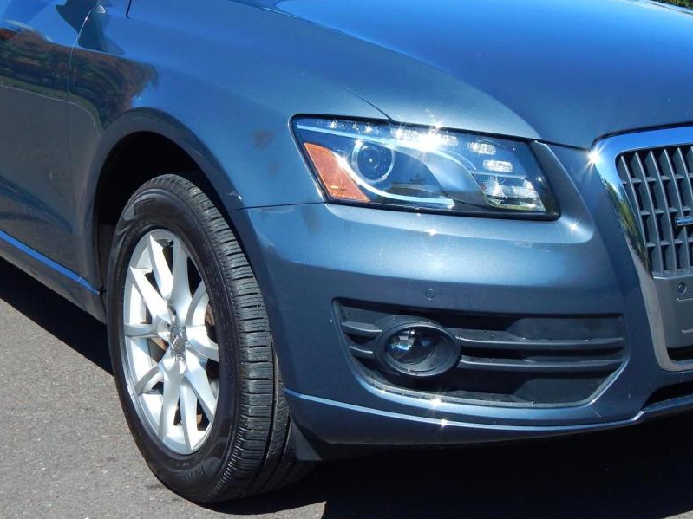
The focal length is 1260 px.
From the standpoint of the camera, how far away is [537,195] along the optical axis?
2.65 m

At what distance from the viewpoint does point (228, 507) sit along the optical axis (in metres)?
3.23

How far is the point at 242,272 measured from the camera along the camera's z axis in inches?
114

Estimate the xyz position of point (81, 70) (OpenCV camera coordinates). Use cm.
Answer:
(-73, -52, 352)

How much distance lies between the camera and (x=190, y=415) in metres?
3.20

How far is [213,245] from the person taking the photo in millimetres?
2936

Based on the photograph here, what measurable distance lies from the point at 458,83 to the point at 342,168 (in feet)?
1.06

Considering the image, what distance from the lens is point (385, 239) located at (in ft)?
8.61

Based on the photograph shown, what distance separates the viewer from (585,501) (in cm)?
326

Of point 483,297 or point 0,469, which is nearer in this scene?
point 483,297

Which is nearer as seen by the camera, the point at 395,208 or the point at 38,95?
the point at 395,208

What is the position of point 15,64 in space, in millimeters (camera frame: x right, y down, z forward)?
(-1031, -609, 3973)

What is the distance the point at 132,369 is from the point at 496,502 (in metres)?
1.03

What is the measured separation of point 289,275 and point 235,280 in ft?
0.68

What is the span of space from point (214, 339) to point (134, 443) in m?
0.72

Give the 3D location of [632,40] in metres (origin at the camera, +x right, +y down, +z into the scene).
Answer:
(0.73, -0.56, 3.18)

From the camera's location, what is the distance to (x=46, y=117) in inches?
148

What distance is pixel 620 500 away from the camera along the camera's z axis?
10.7 feet

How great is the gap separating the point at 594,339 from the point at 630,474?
0.89 meters

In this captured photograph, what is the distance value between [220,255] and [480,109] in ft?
2.27

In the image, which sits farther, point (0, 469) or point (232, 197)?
point (0, 469)
